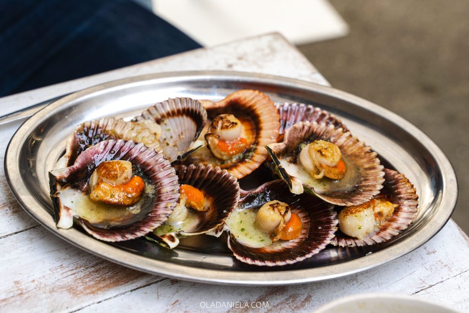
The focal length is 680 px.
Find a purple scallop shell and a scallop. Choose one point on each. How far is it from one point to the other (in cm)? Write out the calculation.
Purple scallop shell: at (137, 158), depth ~ 44.3 cm
Scallop: at (115, 190), depth ~ 41.8 cm
Gap in the image plane ~ 2.2 cm
Depth gap = 44.3 - 41.8 = 2.5 cm
Total distance = sqrt(gap in the image plane**2 + depth gap**2) = sqrt(2.2**2 + 2.5**2) = 3.3 cm
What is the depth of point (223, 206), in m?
0.43
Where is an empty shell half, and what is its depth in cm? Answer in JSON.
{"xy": [177, 123], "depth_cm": 48.3}
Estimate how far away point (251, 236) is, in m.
0.42
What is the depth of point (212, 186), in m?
0.44
